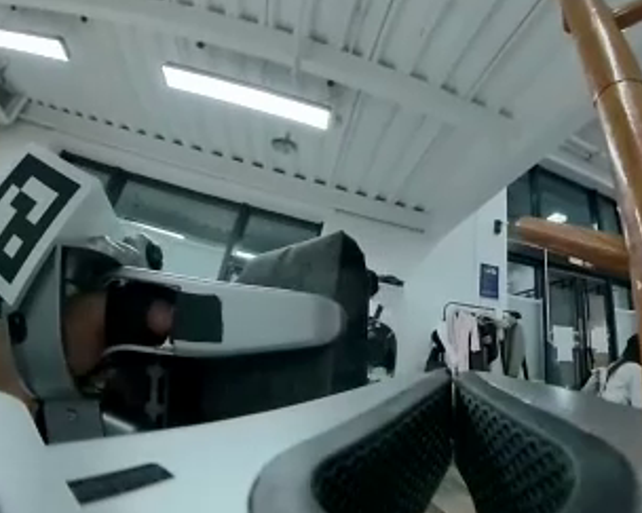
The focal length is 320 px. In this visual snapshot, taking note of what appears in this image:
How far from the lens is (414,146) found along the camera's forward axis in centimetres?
267.6

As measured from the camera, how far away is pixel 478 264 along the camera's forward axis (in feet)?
12.46

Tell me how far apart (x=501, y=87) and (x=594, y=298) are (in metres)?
4.67

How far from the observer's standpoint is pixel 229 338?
14.3 cm

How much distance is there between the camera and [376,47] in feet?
5.90

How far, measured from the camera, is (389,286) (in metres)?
3.41

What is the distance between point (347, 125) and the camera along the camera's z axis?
8.834 ft

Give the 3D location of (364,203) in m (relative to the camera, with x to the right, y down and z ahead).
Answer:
(0.495, -0.626, 3.801)

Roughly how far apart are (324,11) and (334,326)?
2.17m

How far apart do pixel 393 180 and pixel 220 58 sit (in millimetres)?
2023

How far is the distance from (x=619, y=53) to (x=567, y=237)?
11.1cm

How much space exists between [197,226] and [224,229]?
0.34 m

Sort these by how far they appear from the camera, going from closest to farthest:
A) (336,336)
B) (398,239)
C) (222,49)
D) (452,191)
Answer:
(336,336), (222,49), (452,191), (398,239)

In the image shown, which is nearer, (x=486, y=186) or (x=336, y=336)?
(x=336, y=336)

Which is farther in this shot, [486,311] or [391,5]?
[486,311]

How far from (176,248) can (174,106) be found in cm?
159.8

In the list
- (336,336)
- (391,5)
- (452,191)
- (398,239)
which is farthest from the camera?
(398,239)

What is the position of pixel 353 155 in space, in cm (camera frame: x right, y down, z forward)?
(28.8, -100.0, 310.4)

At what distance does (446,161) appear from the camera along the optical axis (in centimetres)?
273.3

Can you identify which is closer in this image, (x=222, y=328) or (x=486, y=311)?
(x=222, y=328)

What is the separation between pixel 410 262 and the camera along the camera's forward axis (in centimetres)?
375.0

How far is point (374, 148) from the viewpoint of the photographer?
2894 mm

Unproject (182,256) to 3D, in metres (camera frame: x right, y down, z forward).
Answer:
(-1.641, 0.022, 3.978)
